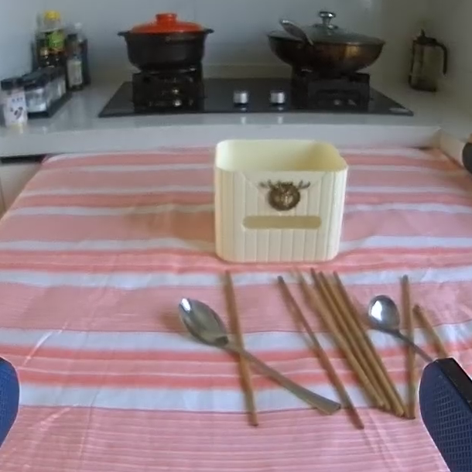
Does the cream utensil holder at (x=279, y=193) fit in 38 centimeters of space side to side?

yes

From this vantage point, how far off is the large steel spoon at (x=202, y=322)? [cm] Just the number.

49.4

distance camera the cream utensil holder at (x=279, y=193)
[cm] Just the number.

56.7

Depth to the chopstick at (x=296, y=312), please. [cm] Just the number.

51.9

